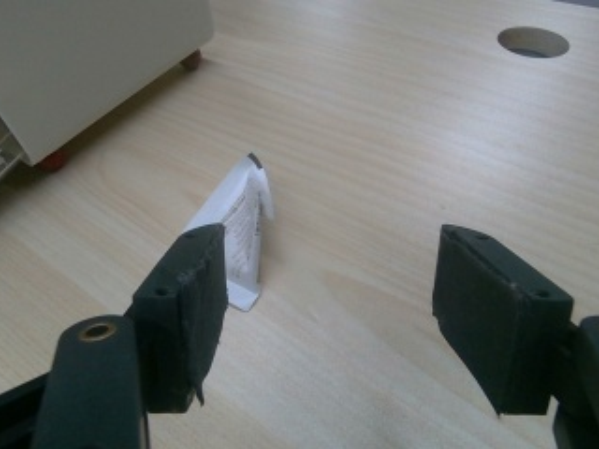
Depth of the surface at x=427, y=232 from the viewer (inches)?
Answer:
About 7.6 in
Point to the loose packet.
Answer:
x=238, y=223
